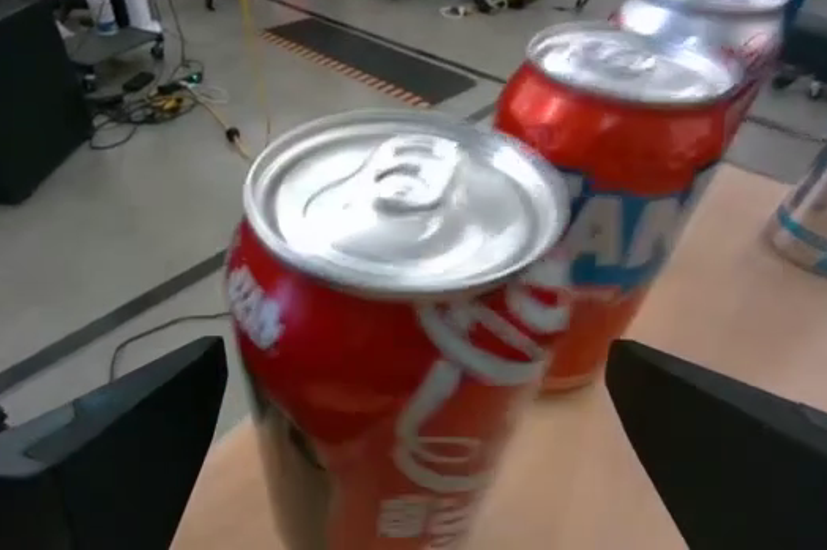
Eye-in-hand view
The forward offset of the Diet Coke can at pixel (x=723, y=16) from the gripper's fingertips along the tool axis is 4 inches.
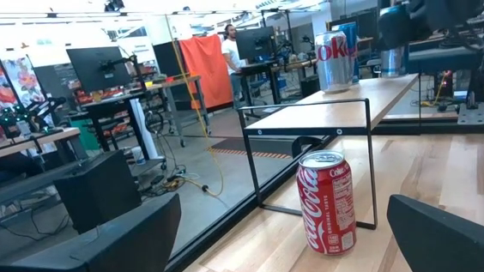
The forward offset of the Coca-Cola can at pixel (x=324, y=181) from the gripper's fingertips along the tool axis is 7 inches.
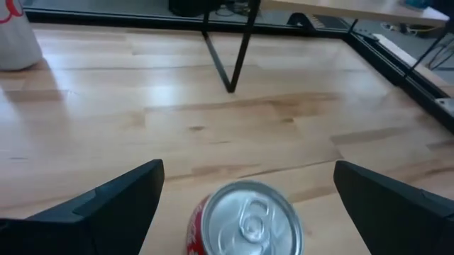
The forward offset of the can at pixel (x=21, y=54) from the gripper's fingertips along the tool axis is 9 inches.
